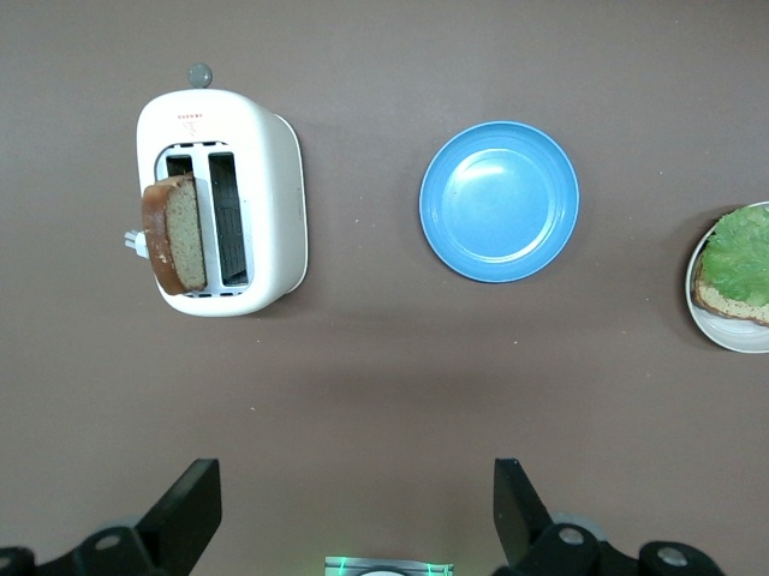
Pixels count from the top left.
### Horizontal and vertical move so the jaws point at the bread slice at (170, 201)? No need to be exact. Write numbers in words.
Left: eighteen centimetres and up: twelve centimetres

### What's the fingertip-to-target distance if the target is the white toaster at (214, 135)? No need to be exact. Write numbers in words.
Thirty-eight centimetres

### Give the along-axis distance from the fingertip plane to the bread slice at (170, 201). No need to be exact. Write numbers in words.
Twenty-four centimetres

